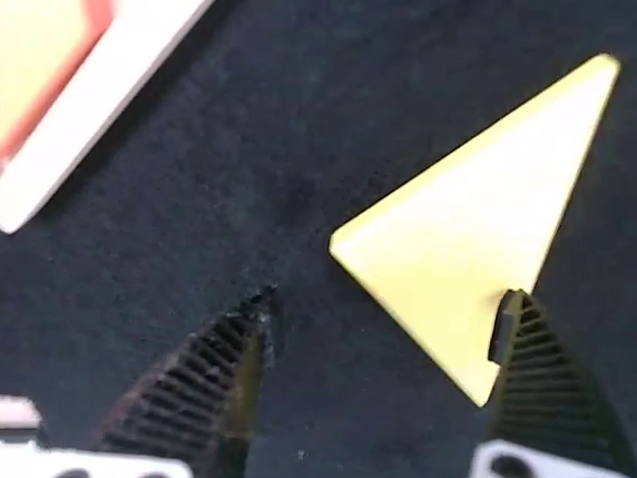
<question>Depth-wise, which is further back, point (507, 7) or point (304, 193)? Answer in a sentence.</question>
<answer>Point (304, 193) is more distant.</answer>
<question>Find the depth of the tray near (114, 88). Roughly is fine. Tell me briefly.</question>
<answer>About 11 cm.</answer>
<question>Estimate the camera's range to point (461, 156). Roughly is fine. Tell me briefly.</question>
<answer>Depth: 11 cm.</answer>
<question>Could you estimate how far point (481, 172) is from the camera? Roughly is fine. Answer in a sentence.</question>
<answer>It's 11 cm away.</answer>
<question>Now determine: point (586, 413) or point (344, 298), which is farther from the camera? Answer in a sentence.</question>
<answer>My answer is point (344, 298).</answer>
